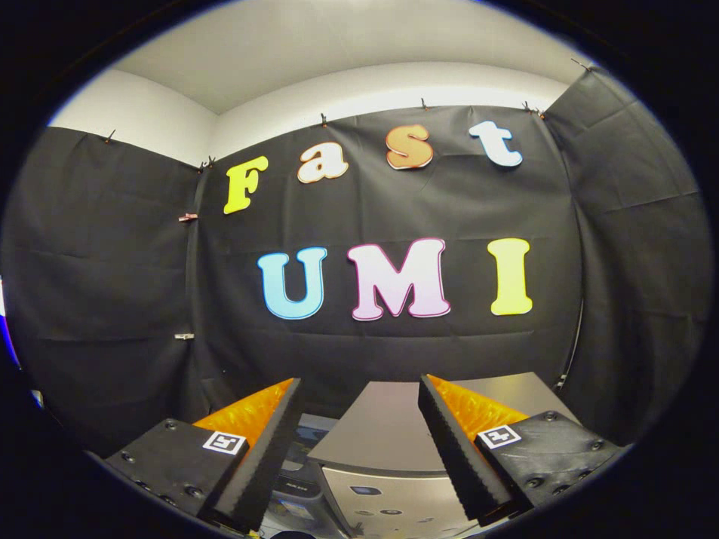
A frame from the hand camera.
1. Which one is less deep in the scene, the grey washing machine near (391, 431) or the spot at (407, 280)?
The grey washing machine near (391, 431), I think.
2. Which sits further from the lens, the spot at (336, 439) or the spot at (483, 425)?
The more distant is the spot at (336, 439).
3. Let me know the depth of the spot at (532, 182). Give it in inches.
It's about 29.2 in away.
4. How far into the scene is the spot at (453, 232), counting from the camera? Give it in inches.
The camera is 32.2 in from the spot at (453, 232).
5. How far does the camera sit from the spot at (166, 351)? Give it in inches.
It's about 34.0 in away.
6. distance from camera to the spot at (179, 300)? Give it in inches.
Around 39.8 in.
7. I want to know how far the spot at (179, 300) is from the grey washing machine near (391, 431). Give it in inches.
Somewhere around 47.5 in.
